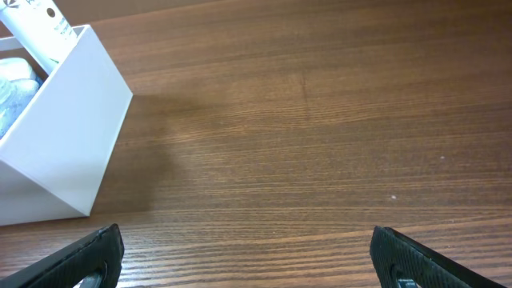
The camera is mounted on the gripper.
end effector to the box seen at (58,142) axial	132 mm
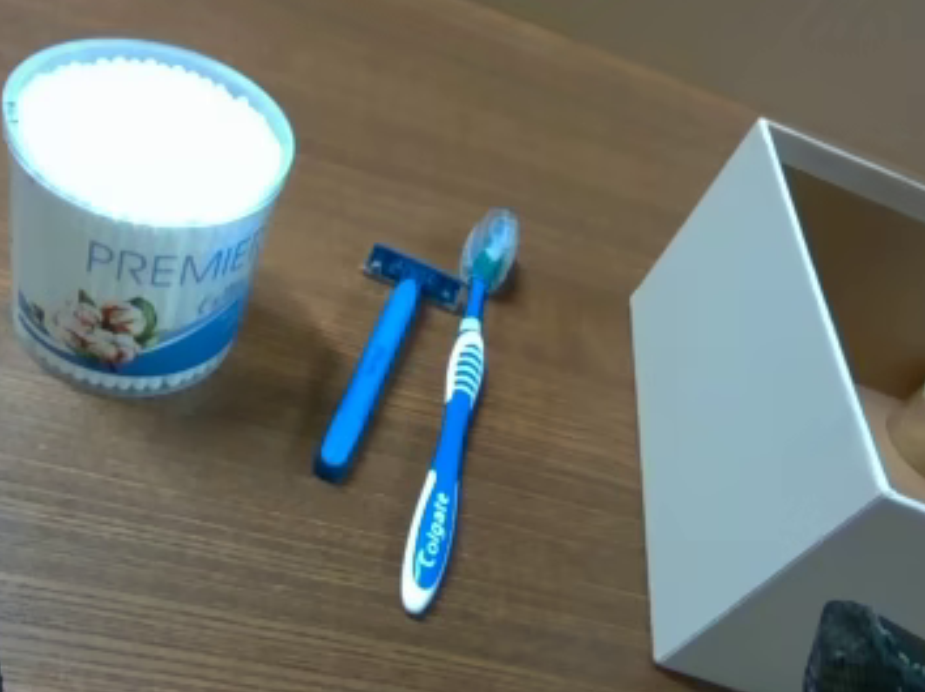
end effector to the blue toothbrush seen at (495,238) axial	274 mm
